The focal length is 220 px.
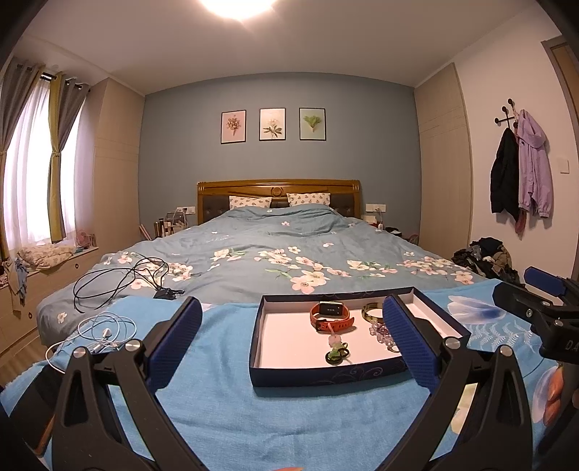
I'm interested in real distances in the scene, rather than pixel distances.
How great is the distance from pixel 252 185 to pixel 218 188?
39.5 cm

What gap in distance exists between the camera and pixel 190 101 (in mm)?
2228

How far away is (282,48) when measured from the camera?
66.14 inches

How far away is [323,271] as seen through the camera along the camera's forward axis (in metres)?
0.75

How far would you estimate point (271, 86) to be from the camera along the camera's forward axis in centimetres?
222.0

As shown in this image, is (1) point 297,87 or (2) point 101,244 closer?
(2) point 101,244

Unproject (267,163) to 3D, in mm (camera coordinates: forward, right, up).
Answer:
(2377, -273, 784)

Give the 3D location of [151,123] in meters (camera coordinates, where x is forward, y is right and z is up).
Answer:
(2.258, -1.866, 1.474)

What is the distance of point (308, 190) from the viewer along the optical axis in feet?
7.66

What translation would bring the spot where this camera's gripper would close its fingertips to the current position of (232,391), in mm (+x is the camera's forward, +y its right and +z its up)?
(65, -66, -139)

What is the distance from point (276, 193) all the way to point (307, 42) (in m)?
1.66

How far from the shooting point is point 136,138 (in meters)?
2.21

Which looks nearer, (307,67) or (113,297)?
(113,297)

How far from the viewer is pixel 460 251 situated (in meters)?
1.46

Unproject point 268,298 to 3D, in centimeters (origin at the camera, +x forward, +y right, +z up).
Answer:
(38.5, -4.1, -11.4)

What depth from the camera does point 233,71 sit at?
6.825 feet

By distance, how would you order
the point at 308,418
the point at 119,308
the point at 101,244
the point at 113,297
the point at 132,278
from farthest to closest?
the point at 101,244
the point at 132,278
the point at 113,297
the point at 119,308
the point at 308,418

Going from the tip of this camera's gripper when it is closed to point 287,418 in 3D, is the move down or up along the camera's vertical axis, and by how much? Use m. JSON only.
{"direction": "down", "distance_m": 0.146}

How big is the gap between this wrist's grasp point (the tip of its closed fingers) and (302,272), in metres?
0.58

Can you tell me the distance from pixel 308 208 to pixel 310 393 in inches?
76.84

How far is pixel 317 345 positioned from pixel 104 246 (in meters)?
2.60

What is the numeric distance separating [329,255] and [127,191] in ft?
8.45

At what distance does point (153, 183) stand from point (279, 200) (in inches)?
65.57

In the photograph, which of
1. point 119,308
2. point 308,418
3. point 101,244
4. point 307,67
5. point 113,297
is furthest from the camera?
point 307,67

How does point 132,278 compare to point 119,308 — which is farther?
point 132,278

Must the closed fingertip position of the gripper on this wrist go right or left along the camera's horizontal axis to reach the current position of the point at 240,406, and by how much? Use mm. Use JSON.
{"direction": "left", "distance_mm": 53}

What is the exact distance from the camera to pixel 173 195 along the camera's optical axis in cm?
242.3
